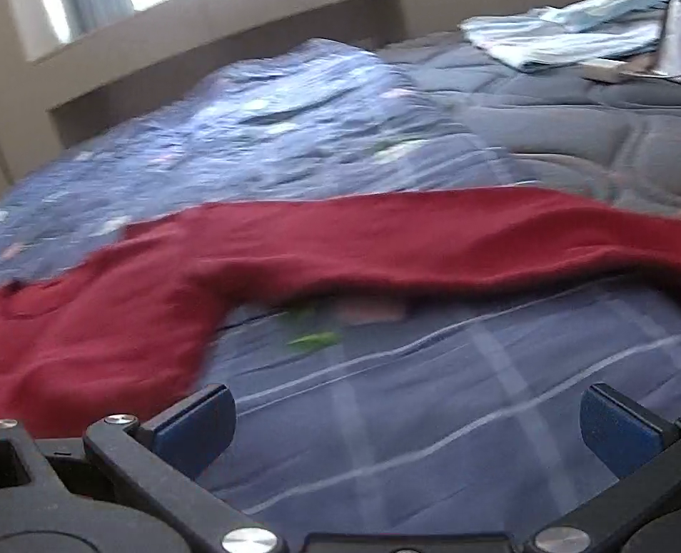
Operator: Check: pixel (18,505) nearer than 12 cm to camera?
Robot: Yes.
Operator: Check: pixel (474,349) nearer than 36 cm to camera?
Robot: Yes.
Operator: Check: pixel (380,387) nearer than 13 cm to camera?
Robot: No.
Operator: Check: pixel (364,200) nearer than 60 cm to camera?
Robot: Yes.
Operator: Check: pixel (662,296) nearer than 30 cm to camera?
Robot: Yes.
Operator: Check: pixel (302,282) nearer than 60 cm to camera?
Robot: Yes.
